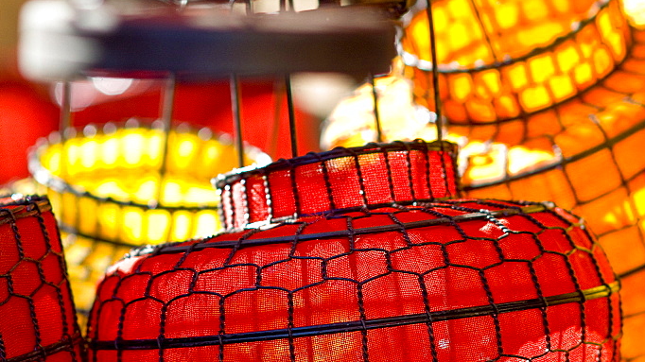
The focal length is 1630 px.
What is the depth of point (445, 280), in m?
0.63
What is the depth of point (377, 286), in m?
0.63
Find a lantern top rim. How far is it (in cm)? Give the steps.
Pixel: (334, 156)
Endpoints: (213, 179), (459, 146)
Size in the image = sqrt((459 - 213)**2 + (179 - 146)**2) = 248 px
Physical size ~ 10.5 cm
Distance = focal length * physical size / size in the image = 1630 * 10.5 / 248 = 69.0 cm
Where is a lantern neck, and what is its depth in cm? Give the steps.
Pixel: (339, 181)
Endpoints: (221, 198), (456, 163)
Size in the image = sqrt((456 - 221)**2 + (198 - 163)**2) = 238 px
Physical size ~ 10.1 cm
Distance = focal length * physical size / size in the image = 1630 * 10.1 / 238 = 69.2 cm
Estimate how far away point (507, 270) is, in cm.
64.6
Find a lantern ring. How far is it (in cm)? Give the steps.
Pixel: (361, 323)
Endpoints: (96, 350), (615, 293)
Size in the image = sqrt((615 - 96)**2 + (350 - 293)**2) = 522 px
Physical size ~ 20.3 cm
Distance = focal length * physical size / size in the image = 1630 * 20.3 / 522 = 63.4 cm
